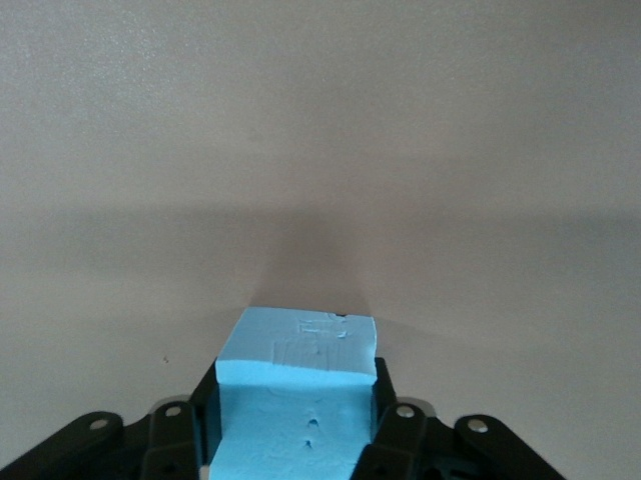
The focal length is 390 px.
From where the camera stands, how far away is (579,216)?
0.549ft

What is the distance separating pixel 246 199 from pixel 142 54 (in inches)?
2.89

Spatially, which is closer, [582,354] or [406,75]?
[406,75]

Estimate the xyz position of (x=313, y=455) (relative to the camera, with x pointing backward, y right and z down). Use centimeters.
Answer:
(-13.5, -0.3, 7.4)

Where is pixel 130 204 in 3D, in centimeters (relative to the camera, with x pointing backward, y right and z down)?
(-17.6, -8.8, -1.8)

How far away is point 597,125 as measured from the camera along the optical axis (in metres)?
0.158

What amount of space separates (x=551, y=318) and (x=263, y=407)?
13.6cm

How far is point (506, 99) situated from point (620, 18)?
49 mm

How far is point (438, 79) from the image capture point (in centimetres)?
15.7

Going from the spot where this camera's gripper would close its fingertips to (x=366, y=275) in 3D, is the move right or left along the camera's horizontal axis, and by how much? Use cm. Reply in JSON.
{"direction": "right", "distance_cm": 3.0}

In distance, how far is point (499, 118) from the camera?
16.0 centimetres

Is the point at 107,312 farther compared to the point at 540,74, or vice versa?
the point at 107,312

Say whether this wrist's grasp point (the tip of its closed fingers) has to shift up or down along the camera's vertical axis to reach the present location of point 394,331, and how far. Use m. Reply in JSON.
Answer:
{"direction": "up", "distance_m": 0.021}

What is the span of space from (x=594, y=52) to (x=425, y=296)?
120 millimetres

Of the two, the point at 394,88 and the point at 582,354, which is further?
the point at 582,354

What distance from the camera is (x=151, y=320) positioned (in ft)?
0.622

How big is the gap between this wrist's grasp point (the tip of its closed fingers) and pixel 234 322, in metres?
0.047

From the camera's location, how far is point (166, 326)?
0.623 feet

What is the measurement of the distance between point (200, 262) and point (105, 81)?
0.087 meters

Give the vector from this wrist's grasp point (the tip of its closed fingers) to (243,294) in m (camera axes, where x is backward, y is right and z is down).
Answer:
(-0.020, -0.027, -0.038)

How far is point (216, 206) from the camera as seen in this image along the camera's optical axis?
17.5 centimetres

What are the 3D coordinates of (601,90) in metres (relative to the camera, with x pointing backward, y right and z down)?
(-0.155, 0.112, -0.062)

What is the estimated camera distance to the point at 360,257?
177 millimetres

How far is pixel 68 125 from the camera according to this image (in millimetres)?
169

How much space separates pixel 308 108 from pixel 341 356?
101 mm
